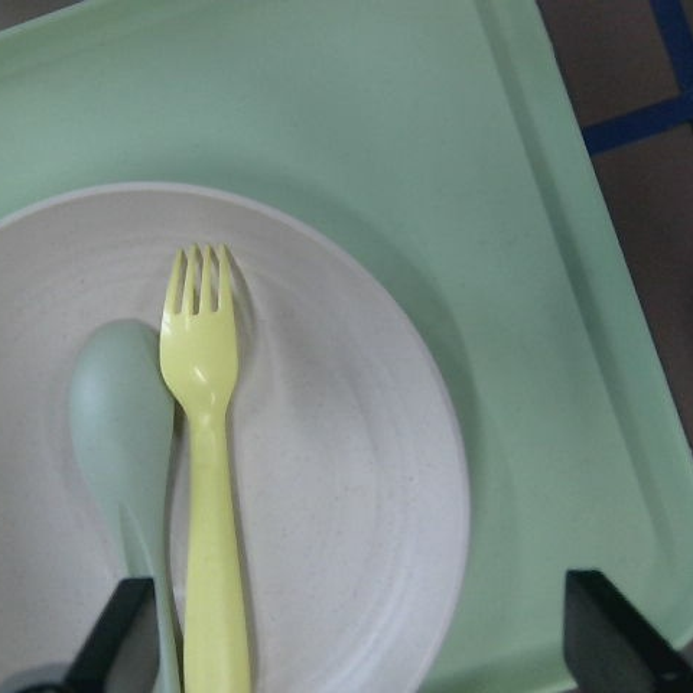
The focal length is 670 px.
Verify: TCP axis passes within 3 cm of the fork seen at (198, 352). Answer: Nope.
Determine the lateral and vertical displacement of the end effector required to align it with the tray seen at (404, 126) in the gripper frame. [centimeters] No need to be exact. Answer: Move the gripper 2 cm to the right and 13 cm up.
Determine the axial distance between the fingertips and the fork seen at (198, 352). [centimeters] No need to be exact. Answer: 6 cm.
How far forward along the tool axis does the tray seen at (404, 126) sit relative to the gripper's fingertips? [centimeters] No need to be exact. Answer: That'd be 9 cm.
